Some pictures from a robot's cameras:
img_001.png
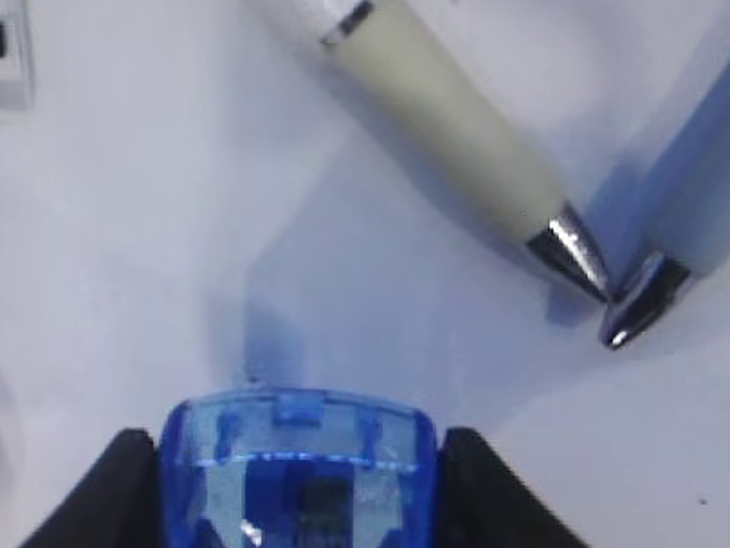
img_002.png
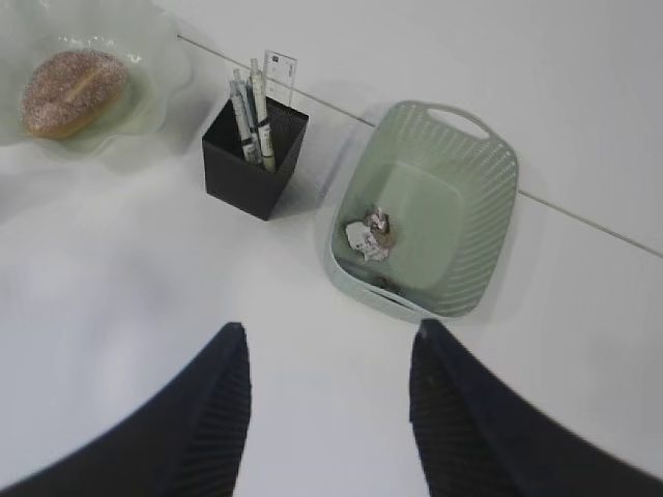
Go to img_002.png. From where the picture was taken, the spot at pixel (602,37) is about 28.2 inches away.
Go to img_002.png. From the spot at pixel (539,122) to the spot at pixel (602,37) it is 7.5 inches.
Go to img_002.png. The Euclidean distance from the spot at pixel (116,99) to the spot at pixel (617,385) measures 23.7 inches.
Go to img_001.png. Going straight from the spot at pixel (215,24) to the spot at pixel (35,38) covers 1.0 inches.
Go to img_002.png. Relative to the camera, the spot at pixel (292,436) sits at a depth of 18.2 inches.
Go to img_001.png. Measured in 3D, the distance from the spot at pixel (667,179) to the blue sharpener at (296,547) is 3.0 inches.
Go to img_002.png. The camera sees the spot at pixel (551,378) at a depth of 20.6 inches.
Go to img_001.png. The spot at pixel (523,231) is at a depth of 4.9 inches.
